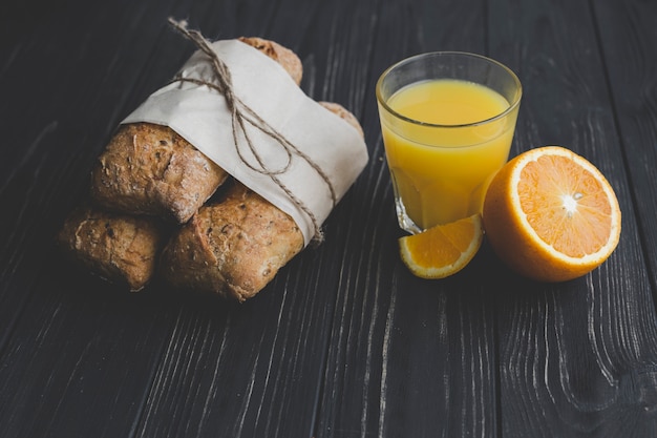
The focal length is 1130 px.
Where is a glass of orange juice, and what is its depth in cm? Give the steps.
Pixel: (445, 133)
Opposite edges: (424, 228), (462, 54)
Span in the image = sqrt((462 - 424)^2 + (228 - 54)^2) = 178 px
Physical span ≈ 10.7 cm
Depth = focal length * physical span / span in the image = 1130 * 10.7 / 178 = 67.9 cm
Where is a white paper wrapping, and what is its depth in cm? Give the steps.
Pixel: (278, 113)
Opposite edges: (175, 82), (352, 183)
Span in the image = sqrt((352 - 175)^2 + (183 - 82)^2) = 204 px
Physical span ≈ 12.3 cm
Depth = focal length * physical span / span in the image = 1130 * 12.3 / 204 = 68.1 cm
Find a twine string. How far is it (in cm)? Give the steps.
Pixel: (253, 121)
Opposite edges: (169, 18), (322, 238)
Span in the image = sqrt((322 - 169)^2 + (238 - 18)^2) = 268 px
Physical span ≈ 16.0 cm
Depth = focal length * physical span / span in the image = 1130 * 16.0 / 268 = 67.5 cm
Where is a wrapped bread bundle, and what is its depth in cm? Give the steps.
Pixel: (219, 145)
Opposite edges: (93, 267), (329, 103)
Span in the image = sqrt((329 - 93)^2 + (267 - 103)^2) = 287 px
Physical span ≈ 16.8 cm
Depth = focal length * physical span / span in the image = 1130 * 16.8 / 287 = 66.1 cm
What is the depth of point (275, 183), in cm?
66.5
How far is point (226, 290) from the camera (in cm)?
64.3
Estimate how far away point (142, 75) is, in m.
0.86
